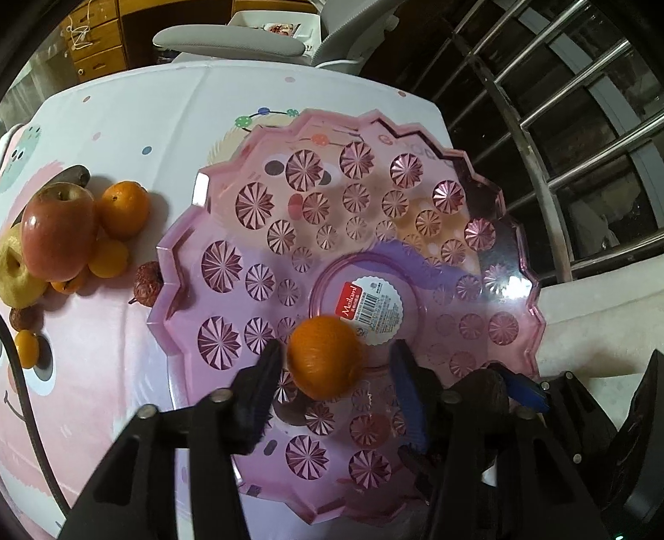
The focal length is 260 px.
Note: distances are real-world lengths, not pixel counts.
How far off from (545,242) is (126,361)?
47.1cm

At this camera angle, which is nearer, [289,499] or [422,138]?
[289,499]

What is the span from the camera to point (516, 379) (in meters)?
0.135

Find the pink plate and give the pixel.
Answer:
(249, 230)

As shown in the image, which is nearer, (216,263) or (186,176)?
(216,263)

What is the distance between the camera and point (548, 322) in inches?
6.39

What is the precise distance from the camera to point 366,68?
607 mm

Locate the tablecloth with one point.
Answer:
[121,110]

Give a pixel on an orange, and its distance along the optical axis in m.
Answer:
(324, 356), 0.094 m

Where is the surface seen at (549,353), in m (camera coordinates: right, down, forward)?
(0.177, 0.066, 0.150)

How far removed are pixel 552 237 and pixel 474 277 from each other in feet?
0.563

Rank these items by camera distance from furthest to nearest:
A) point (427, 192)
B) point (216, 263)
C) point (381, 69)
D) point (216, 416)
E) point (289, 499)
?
point (381, 69) > point (427, 192) > point (216, 263) > point (289, 499) > point (216, 416)

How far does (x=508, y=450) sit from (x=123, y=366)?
22.8 centimetres

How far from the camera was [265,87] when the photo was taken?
23.9 centimetres

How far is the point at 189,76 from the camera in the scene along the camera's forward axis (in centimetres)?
21.8

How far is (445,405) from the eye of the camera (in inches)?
2.58

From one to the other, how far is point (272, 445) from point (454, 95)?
0.644 meters

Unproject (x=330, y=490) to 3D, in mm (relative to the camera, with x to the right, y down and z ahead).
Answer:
(-1, 122, 108)

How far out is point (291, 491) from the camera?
0.322ft

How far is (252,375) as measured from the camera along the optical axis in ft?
0.280
